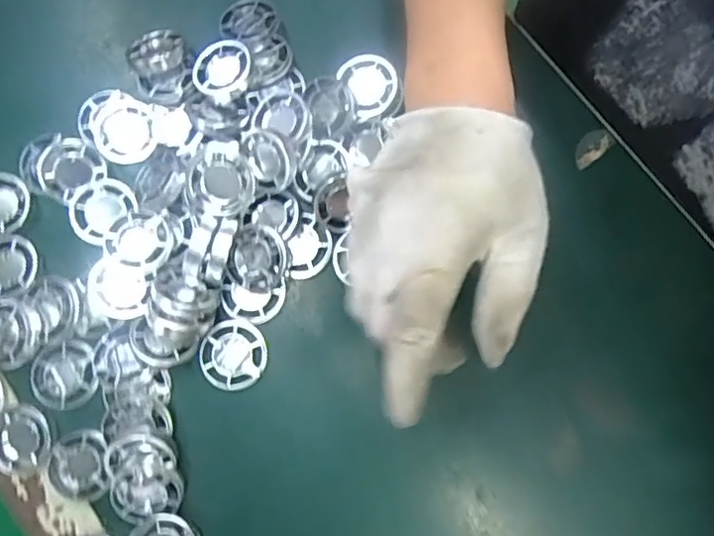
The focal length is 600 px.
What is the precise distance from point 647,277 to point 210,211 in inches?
10.64

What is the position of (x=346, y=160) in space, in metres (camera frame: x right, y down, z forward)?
(-0.007, -0.067, 0.371)

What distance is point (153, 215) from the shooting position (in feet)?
1.179

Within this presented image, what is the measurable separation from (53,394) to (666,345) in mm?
370

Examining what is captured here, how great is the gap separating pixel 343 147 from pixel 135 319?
16.3cm

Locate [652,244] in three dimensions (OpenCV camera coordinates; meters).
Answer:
(0.183, -0.015, 0.372)

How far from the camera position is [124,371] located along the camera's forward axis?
1.155ft

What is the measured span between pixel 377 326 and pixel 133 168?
19.4cm

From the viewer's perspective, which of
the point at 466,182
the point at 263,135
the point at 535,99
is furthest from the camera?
the point at 535,99

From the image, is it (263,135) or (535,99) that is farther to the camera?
(535,99)

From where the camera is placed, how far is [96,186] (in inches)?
14.25

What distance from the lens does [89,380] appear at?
359 mm

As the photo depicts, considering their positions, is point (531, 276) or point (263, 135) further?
point (263, 135)

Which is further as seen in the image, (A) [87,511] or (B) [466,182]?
(A) [87,511]

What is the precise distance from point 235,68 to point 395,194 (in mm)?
167

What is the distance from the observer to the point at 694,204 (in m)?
0.416

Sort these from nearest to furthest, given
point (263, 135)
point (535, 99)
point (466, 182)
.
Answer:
point (466, 182)
point (263, 135)
point (535, 99)

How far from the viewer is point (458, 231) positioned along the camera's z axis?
10.09 inches

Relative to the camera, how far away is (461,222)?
256mm

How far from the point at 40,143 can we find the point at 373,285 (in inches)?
9.71

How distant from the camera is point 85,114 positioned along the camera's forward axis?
0.380 m

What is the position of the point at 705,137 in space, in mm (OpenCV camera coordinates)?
(228, -86, 390)

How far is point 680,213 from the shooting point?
36.7 cm
